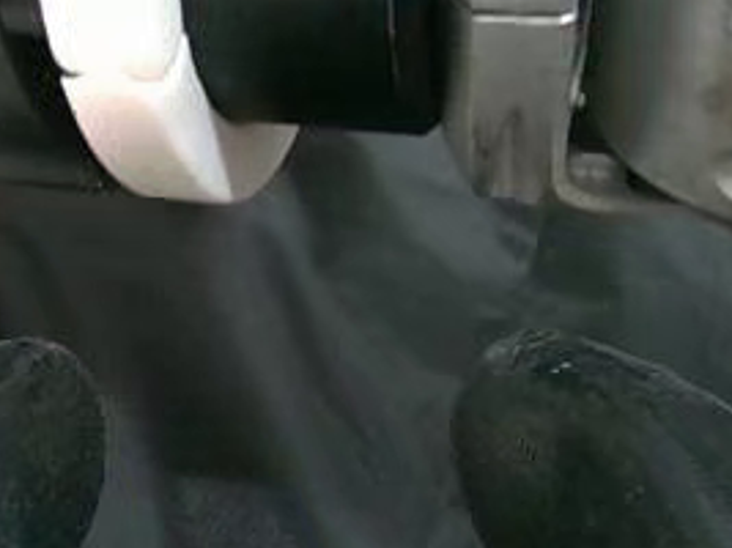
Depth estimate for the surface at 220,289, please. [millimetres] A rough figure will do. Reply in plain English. Approximately 223 mm.
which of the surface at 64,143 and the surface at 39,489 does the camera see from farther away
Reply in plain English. I think the surface at 64,143.
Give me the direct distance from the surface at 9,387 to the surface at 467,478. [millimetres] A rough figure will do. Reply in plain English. That's roughly 39 mm.
